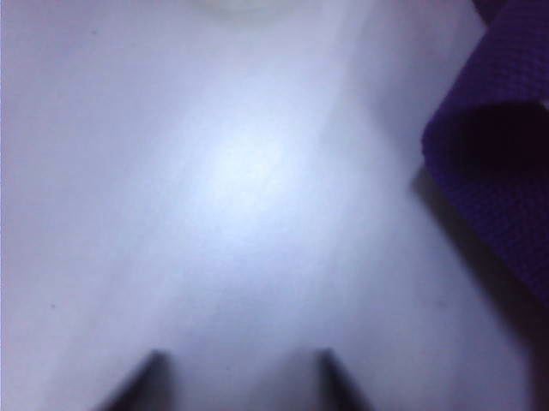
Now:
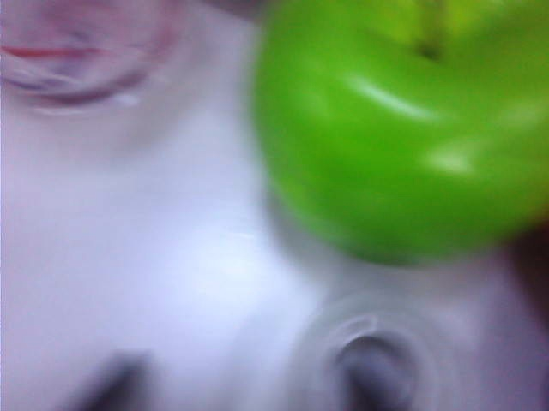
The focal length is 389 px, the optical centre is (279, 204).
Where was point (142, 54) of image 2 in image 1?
out of view
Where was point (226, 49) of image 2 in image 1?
out of view
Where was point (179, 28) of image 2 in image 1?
out of view
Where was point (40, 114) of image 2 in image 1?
out of view
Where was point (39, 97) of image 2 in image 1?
out of view
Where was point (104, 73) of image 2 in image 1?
out of view
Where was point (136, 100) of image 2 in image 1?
out of view
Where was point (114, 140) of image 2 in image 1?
out of view
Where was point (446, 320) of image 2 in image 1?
out of view
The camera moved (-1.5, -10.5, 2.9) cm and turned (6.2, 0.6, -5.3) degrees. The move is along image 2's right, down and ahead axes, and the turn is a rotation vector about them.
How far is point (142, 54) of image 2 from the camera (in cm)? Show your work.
Match in image 1: out of view, so can't triangulate
Estimated depth ≈ 13.5 cm
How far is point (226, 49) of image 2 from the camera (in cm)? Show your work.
Match in image 1: out of view, so can't triangulate
Estimated depth ≈ 15.0 cm
